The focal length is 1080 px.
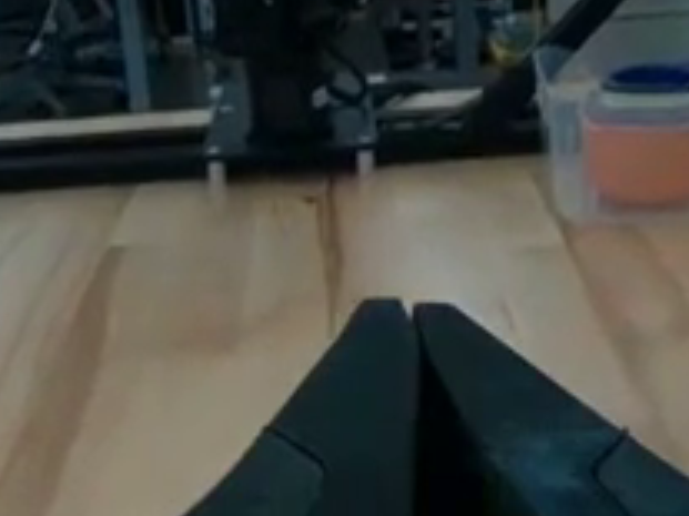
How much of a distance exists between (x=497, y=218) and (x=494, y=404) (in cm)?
60.0

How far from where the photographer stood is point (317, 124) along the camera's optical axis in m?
0.79

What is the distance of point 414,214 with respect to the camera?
69.2cm

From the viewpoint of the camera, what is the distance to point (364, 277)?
61.0 cm

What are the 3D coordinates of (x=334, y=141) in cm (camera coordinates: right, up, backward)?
(-0.8, 8.5, -78.1)

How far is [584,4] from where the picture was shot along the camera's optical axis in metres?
0.74

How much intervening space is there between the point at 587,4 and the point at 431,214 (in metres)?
0.19

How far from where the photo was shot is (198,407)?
1.618ft

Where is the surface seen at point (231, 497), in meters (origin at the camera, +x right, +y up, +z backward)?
(-0.007, -0.015, -0.067)

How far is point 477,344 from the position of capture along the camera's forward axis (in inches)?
3.73

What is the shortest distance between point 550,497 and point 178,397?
0.45 metres

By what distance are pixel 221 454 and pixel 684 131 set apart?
348 millimetres

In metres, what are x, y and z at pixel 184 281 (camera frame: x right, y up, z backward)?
(-0.092, -0.013, -0.622)

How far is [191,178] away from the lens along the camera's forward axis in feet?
2.56

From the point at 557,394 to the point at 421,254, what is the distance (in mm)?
551

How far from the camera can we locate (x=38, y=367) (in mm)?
537

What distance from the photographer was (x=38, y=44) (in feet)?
11.07
